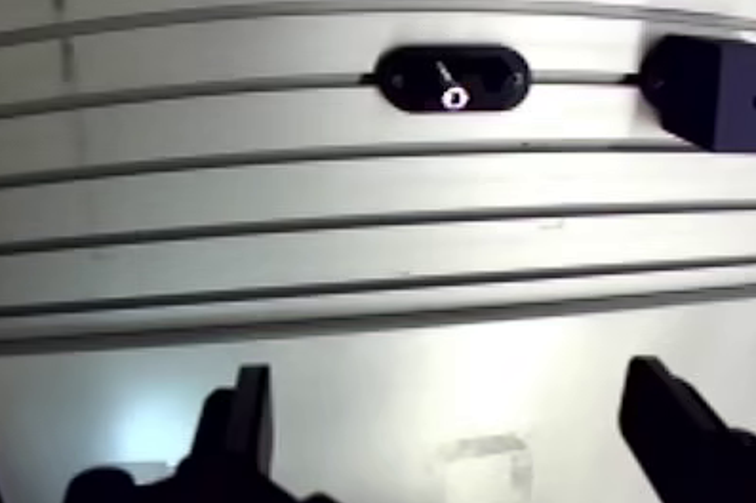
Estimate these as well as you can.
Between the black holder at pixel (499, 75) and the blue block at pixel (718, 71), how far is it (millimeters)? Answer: 151mm
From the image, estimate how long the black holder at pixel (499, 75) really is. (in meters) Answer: 0.116m
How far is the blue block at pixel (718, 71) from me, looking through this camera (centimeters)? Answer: 41.7cm
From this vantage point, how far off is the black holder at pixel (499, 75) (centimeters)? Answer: 46.1cm
